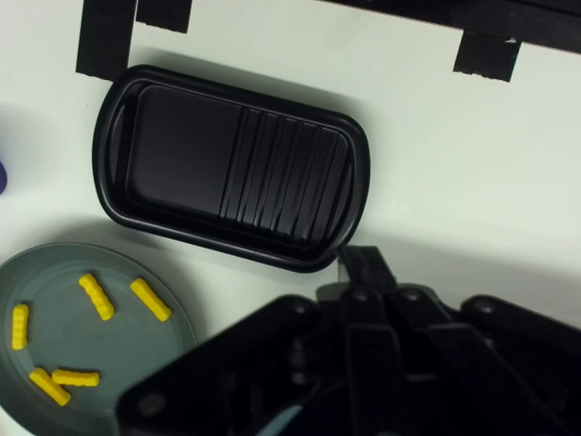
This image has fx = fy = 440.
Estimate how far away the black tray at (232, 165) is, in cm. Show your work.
Physical size ≈ 26.0 cm
Opposite edges: (94, 135), (364, 204)
Size in the image = sqrt((364 - 94)^2 + (204 - 135)^2) = 279 px
Depth = focal length * physical size / size in the image = 440 * 26.0 / 279 = 41.0 cm
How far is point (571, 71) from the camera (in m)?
0.385
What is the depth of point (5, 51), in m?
0.436
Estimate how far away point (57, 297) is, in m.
0.490
